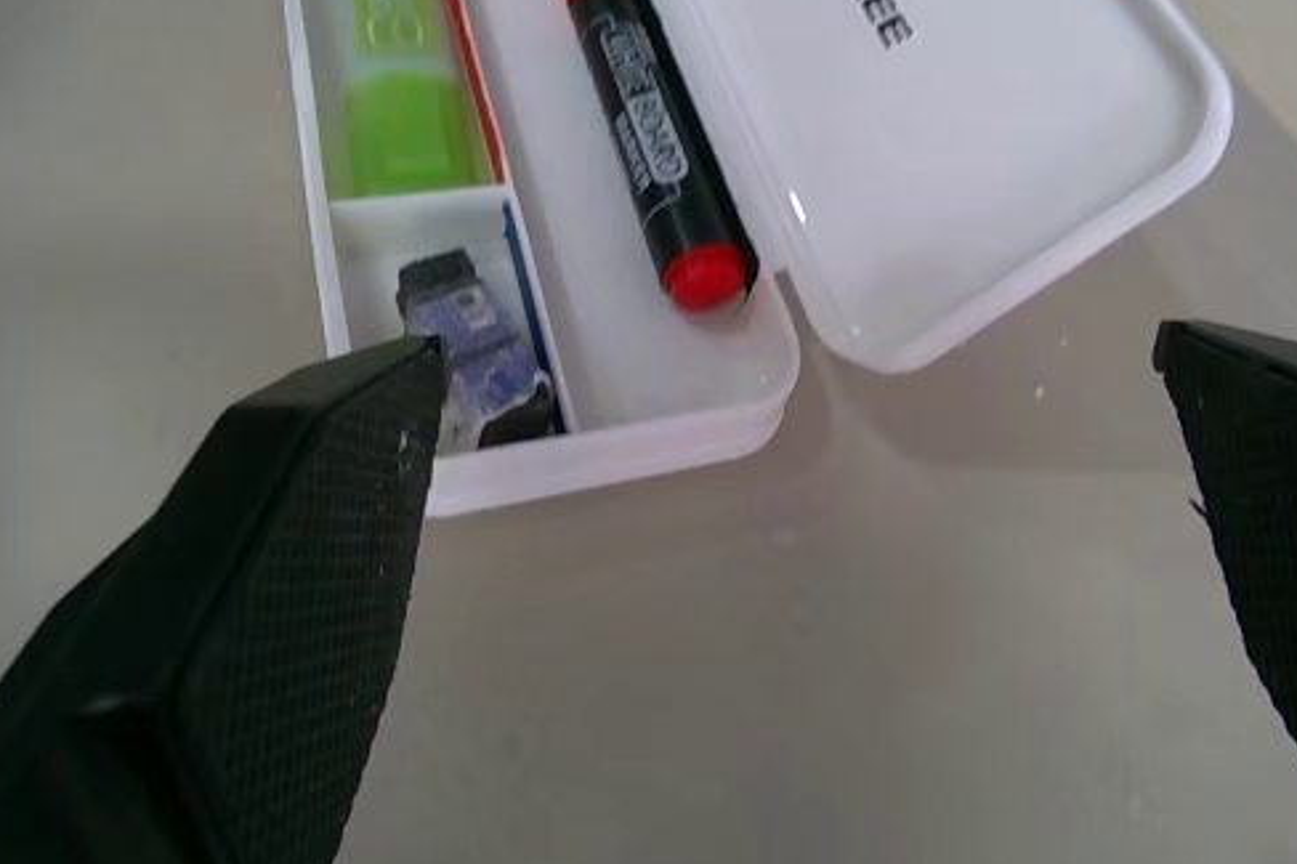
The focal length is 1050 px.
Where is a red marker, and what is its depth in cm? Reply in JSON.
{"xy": [649, 152], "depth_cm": 23.4}
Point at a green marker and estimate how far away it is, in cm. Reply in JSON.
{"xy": [394, 17], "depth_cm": 24.9}
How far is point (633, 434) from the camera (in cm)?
19.2
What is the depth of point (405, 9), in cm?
25.2
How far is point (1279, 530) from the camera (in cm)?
8.1
